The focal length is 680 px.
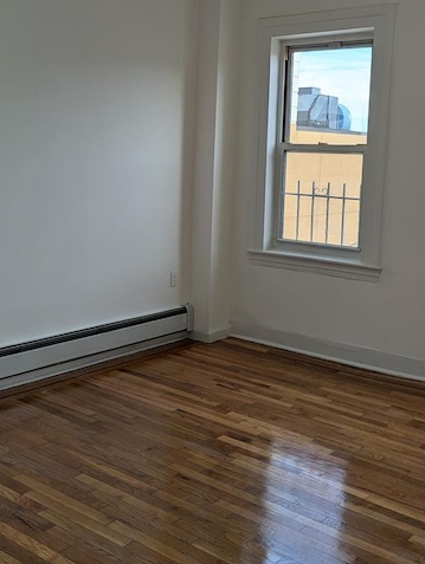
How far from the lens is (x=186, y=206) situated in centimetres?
484

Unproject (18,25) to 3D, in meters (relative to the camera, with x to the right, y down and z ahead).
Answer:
(-1.04, -1.37, 3.53)

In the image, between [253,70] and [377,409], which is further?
[253,70]

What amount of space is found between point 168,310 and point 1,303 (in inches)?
52.8

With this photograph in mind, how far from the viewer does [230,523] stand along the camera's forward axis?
258cm

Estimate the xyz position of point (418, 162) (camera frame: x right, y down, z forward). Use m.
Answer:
(1.26, -0.73, 4.08)

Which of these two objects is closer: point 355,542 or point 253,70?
point 355,542

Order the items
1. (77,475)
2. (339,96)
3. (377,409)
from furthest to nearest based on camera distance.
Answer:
1. (339,96)
2. (377,409)
3. (77,475)

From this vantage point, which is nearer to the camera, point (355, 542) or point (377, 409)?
point (355, 542)

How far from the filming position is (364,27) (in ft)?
13.6

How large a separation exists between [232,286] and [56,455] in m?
2.27

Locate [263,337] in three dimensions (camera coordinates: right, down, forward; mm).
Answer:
(366, 392, 4932)

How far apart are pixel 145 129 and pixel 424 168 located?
179cm

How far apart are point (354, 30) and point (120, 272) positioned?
2166 millimetres

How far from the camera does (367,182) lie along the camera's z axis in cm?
429

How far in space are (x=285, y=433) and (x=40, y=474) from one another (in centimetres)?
118

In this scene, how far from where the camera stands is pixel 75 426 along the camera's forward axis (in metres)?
3.39

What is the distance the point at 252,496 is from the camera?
278cm

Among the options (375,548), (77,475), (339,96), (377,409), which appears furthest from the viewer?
(339,96)

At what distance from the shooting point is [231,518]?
8.58 feet

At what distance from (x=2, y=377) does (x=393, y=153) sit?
8.68 ft

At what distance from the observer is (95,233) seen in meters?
4.19

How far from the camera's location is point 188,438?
130 inches
